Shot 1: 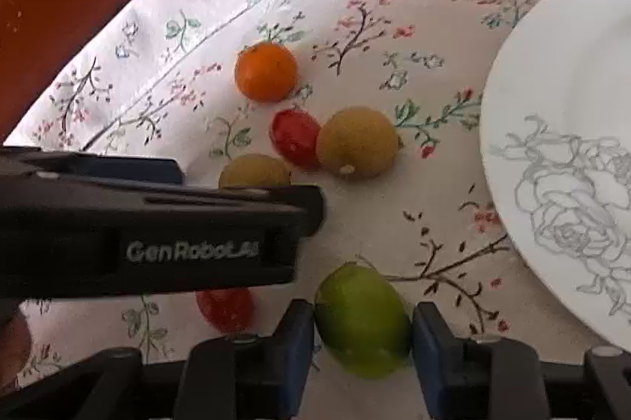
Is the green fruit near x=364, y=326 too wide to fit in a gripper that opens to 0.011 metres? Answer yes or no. Yes.
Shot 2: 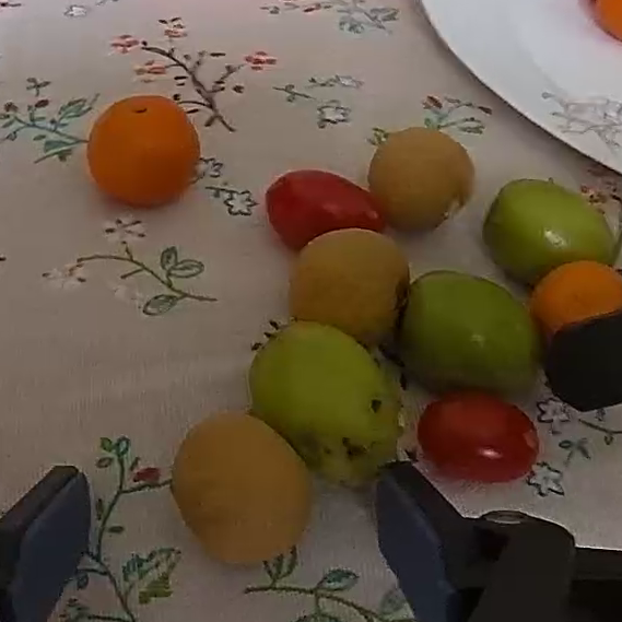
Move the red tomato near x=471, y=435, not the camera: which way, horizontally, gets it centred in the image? Left.
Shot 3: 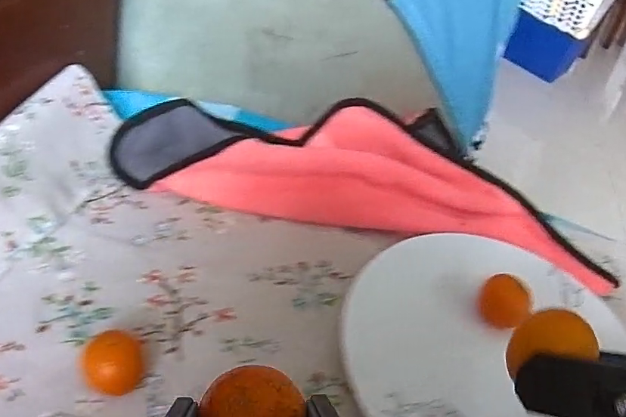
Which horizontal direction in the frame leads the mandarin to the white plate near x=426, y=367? Right.
